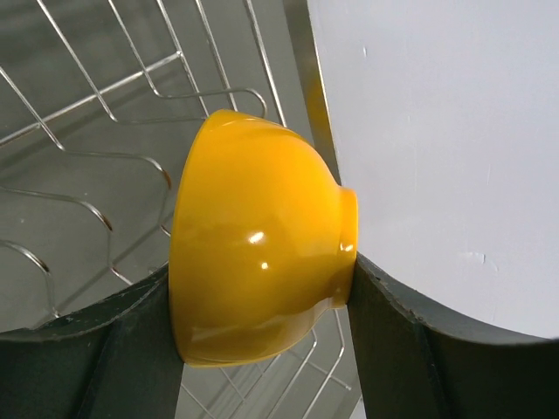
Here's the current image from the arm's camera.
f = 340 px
**Question:** how far apart the spot at pixel (x=198, y=298) and the spot at pixel (x=362, y=86)
Report lengths in metres. No need to be exact. Number only.
**Answer:** 0.27

**Question:** Not the pixel distance, the real one: how far is the spot at pixel (x=369, y=254) from the spot at pixel (x=438, y=340) in metres? No need to be exact. Number only.
**Answer:** 0.39

**Question:** What is the distance between the camera and the spot at pixel (x=44, y=101) in metres? No need to be exact. Number only.
**Answer:** 0.17

**Question:** From where the camera is, is the spot at pixel (x=362, y=86) the more distant one compared to the spot at pixel (x=438, y=340)? Return a boolean.
**Answer:** true

